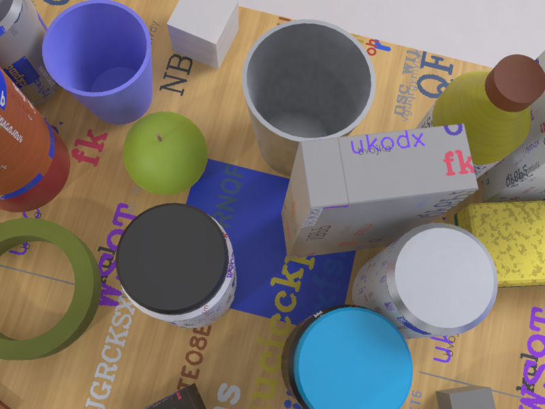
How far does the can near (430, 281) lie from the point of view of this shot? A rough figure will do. Roughly 13 in.
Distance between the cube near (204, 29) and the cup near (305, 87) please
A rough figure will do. Roughly 4 in.
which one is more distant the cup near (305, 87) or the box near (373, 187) The cup.
